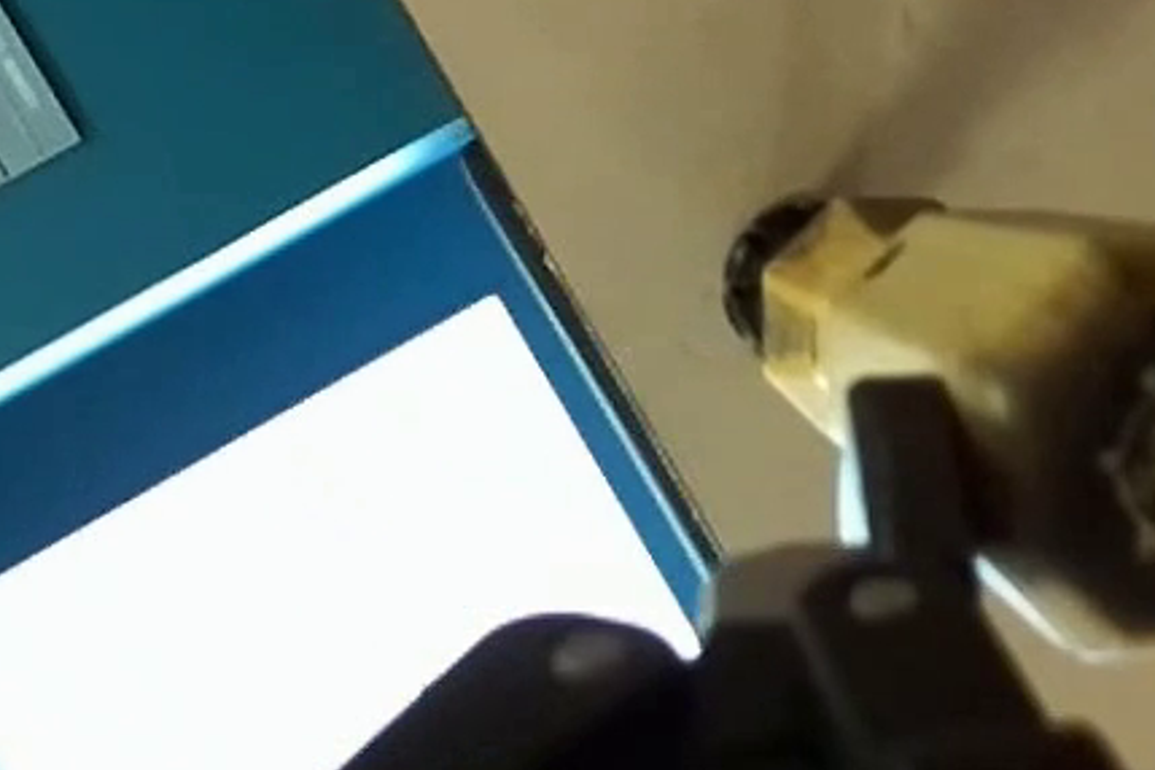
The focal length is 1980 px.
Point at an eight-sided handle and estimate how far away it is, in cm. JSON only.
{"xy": [1035, 313], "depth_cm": 15.8}
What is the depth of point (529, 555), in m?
3.24
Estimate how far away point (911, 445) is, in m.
0.15
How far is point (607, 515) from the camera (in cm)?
324.3
